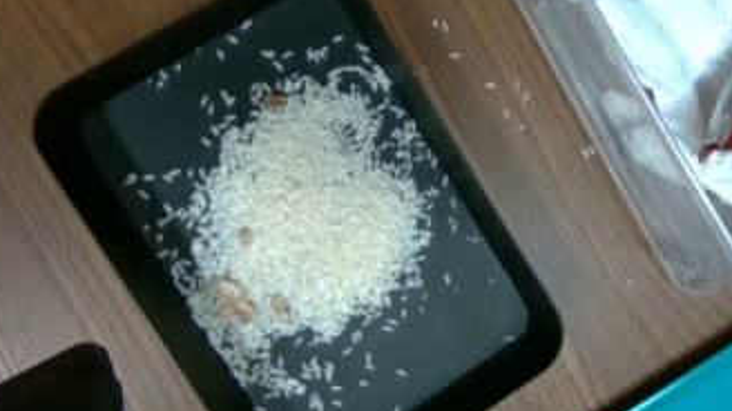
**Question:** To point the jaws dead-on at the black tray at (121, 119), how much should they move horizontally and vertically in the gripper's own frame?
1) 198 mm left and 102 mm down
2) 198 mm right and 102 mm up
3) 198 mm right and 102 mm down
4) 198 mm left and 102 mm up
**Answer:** 1) 198 mm left and 102 mm down

